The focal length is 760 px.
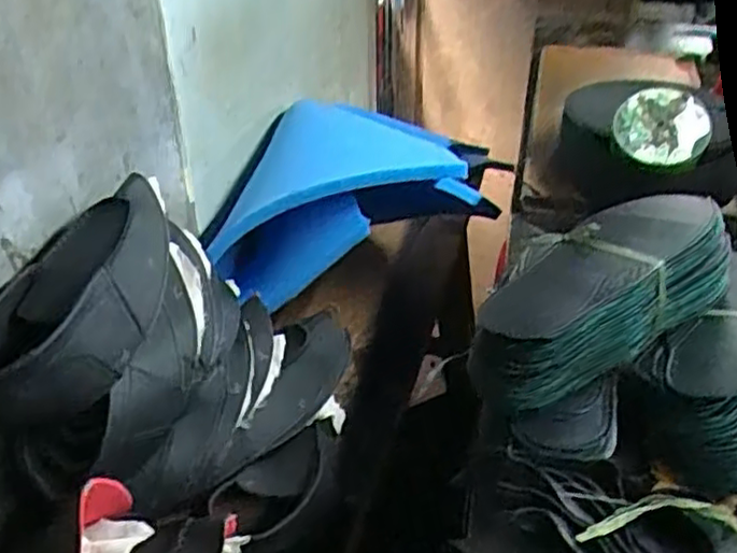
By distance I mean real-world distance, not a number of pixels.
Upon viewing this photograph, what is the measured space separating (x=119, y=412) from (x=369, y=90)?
5.046 ft

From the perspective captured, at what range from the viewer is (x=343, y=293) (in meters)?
1.237

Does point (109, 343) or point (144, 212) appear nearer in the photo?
point (109, 343)

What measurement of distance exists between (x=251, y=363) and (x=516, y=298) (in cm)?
39.5

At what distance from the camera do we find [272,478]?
33.79 inches

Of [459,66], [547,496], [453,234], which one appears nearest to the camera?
[547,496]

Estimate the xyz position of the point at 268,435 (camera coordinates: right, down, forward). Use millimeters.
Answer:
(-116, 184, 878)

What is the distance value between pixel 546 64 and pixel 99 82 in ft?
2.722

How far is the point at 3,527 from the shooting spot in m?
0.804

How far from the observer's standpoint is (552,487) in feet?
1.690

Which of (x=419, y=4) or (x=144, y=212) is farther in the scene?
(x=419, y=4)

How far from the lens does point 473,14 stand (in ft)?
8.038

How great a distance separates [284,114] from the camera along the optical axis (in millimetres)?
1345

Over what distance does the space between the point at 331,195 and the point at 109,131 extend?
0.917 ft

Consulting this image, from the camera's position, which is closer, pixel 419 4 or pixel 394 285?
pixel 394 285

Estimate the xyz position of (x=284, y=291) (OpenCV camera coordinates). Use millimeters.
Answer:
(-109, 19, 979)

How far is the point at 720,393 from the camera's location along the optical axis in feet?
1.805

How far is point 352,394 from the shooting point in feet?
3.568

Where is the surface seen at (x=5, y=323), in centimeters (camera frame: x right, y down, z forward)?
(-33.8, 4.4, 70.4)

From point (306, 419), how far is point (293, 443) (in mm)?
33

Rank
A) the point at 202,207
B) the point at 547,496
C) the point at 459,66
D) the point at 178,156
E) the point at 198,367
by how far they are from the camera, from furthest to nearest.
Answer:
the point at 459,66 → the point at 202,207 → the point at 178,156 → the point at 198,367 → the point at 547,496

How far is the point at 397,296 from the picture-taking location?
4.092 feet

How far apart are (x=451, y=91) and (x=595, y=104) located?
5.595 feet
